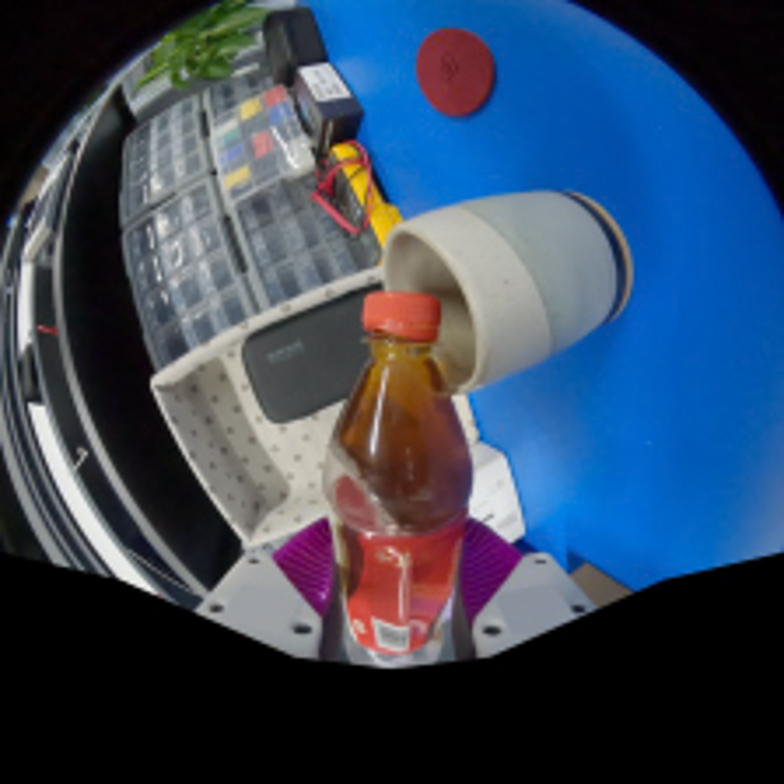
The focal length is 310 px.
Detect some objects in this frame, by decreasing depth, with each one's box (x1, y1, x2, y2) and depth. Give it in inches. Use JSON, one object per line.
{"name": "clear plastic organizer box", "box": [234, 175, 382, 308], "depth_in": 14.7}
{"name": "clear plastic organizer box", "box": [122, 178, 259, 368], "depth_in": 12.9}
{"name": "black box", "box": [242, 284, 382, 424], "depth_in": 12.3}
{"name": "yellow multimeter", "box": [329, 144, 402, 248], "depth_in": 11.4}
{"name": "beige ceramic cup", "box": [382, 192, 634, 392], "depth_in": 3.5}

